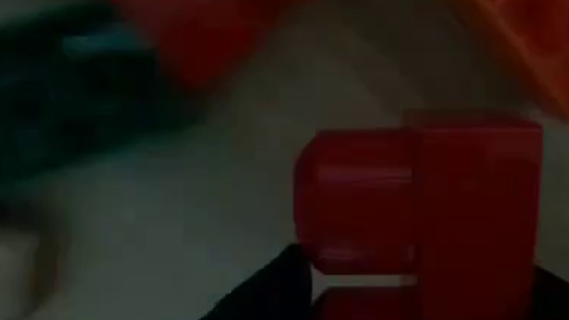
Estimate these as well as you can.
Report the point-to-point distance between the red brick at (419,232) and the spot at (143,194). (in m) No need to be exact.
0.09 m
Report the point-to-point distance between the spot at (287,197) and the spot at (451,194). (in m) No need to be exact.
0.07 m
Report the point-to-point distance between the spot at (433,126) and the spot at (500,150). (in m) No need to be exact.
0.01 m
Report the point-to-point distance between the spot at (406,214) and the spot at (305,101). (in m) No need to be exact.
0.06 m
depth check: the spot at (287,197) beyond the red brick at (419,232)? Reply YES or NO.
YES
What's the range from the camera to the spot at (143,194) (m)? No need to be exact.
0.14 m
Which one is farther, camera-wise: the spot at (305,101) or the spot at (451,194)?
the spot at (305,101)
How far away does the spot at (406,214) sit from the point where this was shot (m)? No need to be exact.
0.08 m
